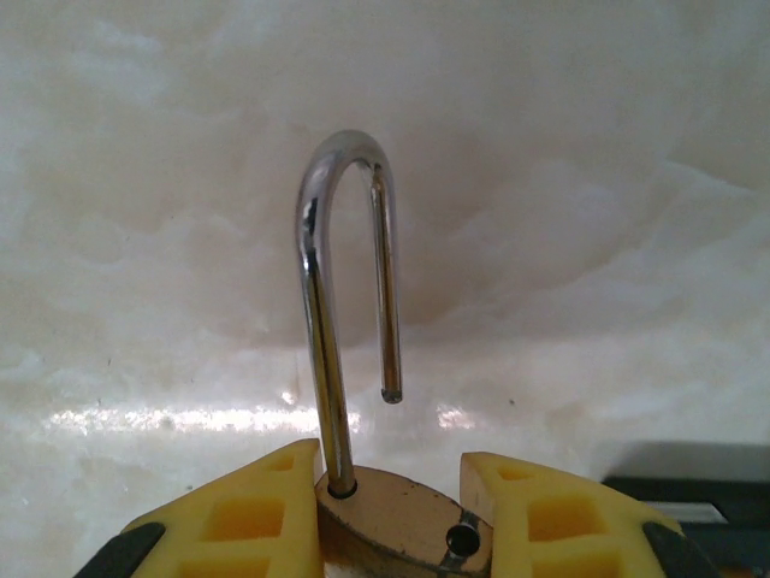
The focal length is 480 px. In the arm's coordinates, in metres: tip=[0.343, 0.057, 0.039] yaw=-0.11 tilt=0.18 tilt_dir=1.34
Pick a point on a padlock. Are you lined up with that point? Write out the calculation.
Padlock: at (397, 528)
Spot straight below the gripper: (384, 401)
Offset right in the picture ~ 0.001 m
Offset up in the picture ~ 0.009 m, ignoring height (the point only appears below the landing spot because of the viewpoint)
Picture right, in the arm's axes = (cos(yaw), sin(yaw)) = (cos(-0.11), sin(-0.11)) = (0.994, -0.110)
Picture up, in the arm's axes = (-sin(yaw), cos(yaw)) = (0.110, 0.994)
Move = offset right * picture right + offset up * picture up = 0.001 * (0.994, -0.110) + 0.009 * (0.110, 0.994) = (0.002, 0.009) m
Goal = tip + move = (0.343, 0.057) + (0.002, 0.009) = (0.345, 0.066) m
Length of the move = sqrt(0.002**2 + 0.009**2) = 0.009 m
Lined up (within 0.02 m)? 0.009 < 0.02, so yes
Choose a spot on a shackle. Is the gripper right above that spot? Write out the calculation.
Shackle: at (317, 301)
Spot straight below the gripper: (384, 401)
Offset right in the picture ~ -0.011 m
Offset up in the picture ~ 0.039 m
Picture right, in the arm's axes = (cos(yaw), sin(yaw)) = (cos(-0.11), sin(-0.11)) = (0.994, -0.110)
Picture up, in the arm's axes = (-sin(yaw), cos(yaw)) = (0.110, 0.994)
Move = offset right * picture right + offset up * picture up = -0.011 * (0.994, -0.110) + 0.039 * (0.110, 0.994) = (-0.007, 0.040) m
Goal = tip + move = (0.343, 0.057) + (-0.007, 0.040) = (0.336, 0.097) m
Length of the move = sqrt((-0.007)**2 + 0.040**2) = 0.041 m
Lined up (within 0.02 m)? 0.041 >= 0.02, so no
